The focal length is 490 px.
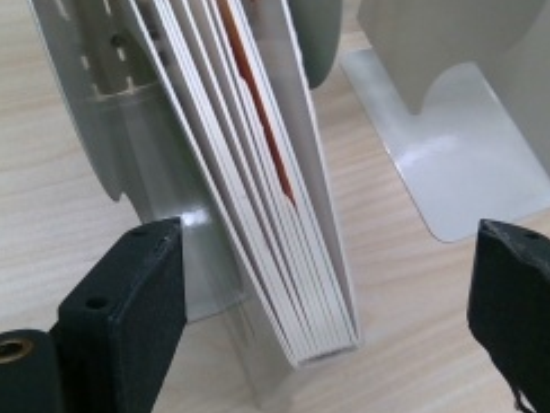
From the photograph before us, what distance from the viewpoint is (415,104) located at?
262 millimetres

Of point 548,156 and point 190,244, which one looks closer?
point 190,244

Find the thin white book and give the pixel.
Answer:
(262, 172)

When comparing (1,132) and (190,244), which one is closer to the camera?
(190,244)

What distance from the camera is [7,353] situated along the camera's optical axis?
67mm

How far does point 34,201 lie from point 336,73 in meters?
0.185

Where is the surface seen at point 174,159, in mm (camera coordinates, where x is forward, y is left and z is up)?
(265, 53, 25)

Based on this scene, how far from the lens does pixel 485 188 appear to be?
0.272 meters

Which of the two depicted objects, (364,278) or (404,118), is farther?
(404,118)

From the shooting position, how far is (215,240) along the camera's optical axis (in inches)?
9.64

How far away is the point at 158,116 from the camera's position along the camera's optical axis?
276 millimetres

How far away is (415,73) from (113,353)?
0.228m

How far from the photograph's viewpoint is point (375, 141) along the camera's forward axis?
0.282 meters

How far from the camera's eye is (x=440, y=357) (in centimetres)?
22.7

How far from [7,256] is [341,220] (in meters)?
0.164

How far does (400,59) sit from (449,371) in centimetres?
16.2

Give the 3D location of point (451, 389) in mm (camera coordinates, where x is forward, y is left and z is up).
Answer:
(221, -83, -85)

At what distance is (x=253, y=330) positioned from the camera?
0.745ft
